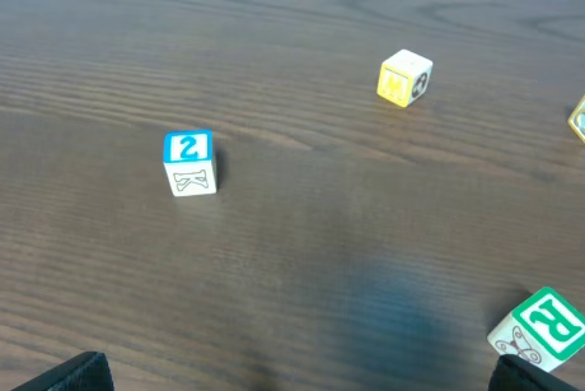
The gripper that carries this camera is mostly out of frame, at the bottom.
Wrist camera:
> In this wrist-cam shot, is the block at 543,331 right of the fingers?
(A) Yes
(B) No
(A) Yes
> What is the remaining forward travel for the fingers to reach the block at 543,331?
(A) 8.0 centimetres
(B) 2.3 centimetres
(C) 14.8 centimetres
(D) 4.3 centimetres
(A) 8.0 centimetres
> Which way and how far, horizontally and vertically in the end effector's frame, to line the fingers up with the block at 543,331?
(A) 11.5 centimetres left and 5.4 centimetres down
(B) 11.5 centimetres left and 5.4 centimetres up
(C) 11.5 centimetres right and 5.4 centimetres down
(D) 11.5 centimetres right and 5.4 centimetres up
(C) 11.5 centimetres right and 5.4 centimetres down
